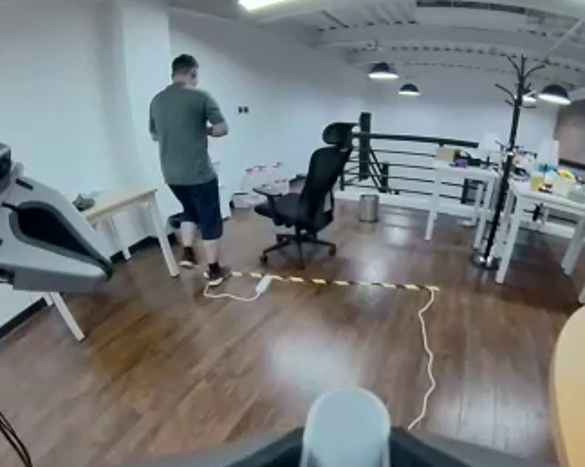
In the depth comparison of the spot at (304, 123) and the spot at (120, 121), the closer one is the spot at (120, 121).
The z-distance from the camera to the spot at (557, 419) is 0.22 metres.
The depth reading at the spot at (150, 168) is 2.76 metres.
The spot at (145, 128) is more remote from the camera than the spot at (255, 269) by 0.37 metres.
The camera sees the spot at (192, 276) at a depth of 2.26 metres.
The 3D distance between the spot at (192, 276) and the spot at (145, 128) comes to 1.59 metres.
